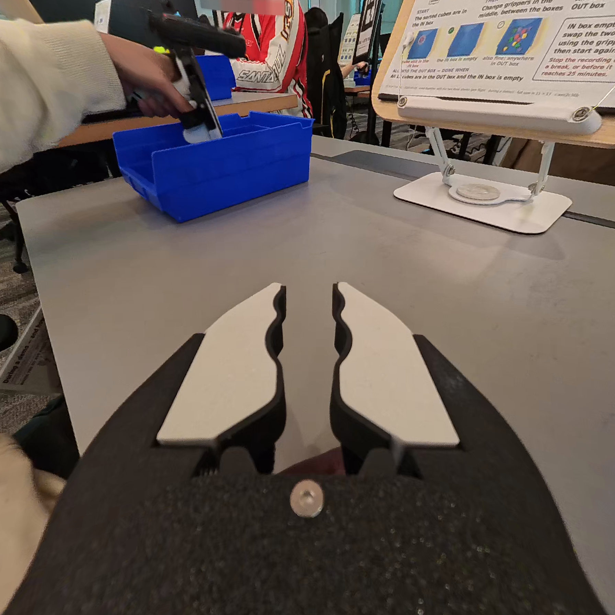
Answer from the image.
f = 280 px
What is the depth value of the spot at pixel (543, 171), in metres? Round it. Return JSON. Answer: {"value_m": 0.36}
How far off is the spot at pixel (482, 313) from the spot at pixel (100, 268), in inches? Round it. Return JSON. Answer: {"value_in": 17}
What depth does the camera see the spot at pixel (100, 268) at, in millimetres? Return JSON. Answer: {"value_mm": 346}
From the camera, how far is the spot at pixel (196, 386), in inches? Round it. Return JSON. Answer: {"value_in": 3}
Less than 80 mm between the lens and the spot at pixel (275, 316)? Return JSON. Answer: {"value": false}
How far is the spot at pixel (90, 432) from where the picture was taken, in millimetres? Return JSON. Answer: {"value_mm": 190}
